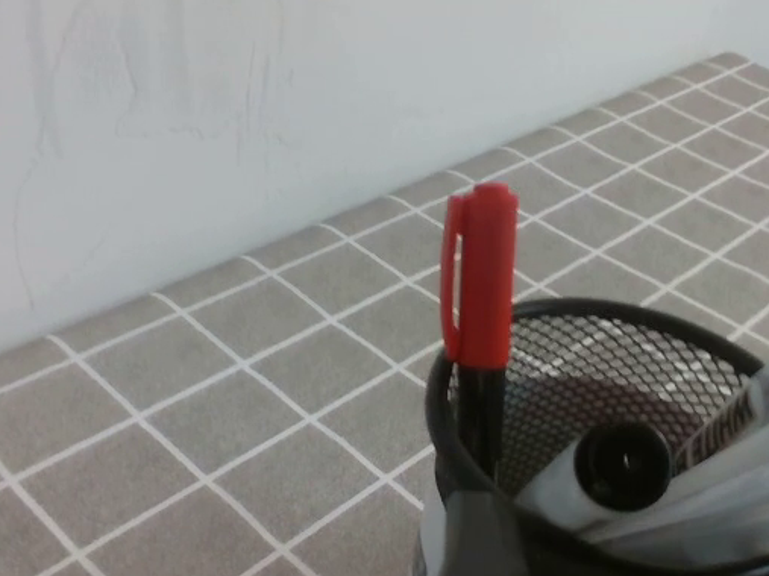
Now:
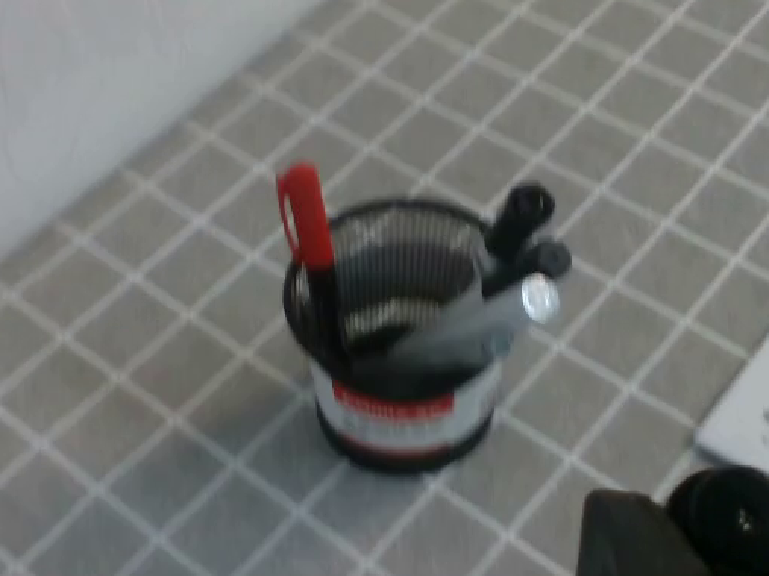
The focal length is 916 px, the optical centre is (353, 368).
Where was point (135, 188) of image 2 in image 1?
[163, 317]
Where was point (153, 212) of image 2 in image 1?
[182, 347]
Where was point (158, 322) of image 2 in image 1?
[159, 483]
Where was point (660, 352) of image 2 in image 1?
out of view
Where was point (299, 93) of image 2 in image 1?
[390, 253]
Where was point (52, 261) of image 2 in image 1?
[25, 382]
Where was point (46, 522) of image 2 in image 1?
out of view
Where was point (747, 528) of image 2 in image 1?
on the gripper
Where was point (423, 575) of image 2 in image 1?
out of view
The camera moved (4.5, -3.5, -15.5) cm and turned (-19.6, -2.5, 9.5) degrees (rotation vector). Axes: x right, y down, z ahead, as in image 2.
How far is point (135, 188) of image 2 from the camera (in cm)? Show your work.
In image 1: (163, 317)
Lens distortion: small
Without the rotation = (163, 317) rotated by (19.6, 2.5, -9.5) degrees = (158, 19)
Shift in y = 19 - 188 = -169 px
Pixels from centre = 19 - 368 = -349 px
Depth = (focal length · move down - pixels from centre · move ahead) / shift = (916 · (-3.5) - (-349) · (-15.5)) / (-169) = (-3206 - 5409.5) / (-169) = -8615.5 / (-169) = 51.0 cm
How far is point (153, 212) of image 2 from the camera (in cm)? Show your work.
In image 1: (182, 347)
Lens distortion: small
Without the rotation = (182, 347) rotated by (19.6, 2.5, -9.5) degrees = (185, 49)
Shift in y = 49 - 212 = -163 px
Pixels from centre = 49 - 368 = -319 px
Depth = (focal length · move down - pixels from centre · move ahead) / shift = (916 · (-3.5) - (-319) · (-15.5)) / (-163) = (-3206 - 4944.5) / (-163) = -8150.5 / (-163) = 50.0 cm
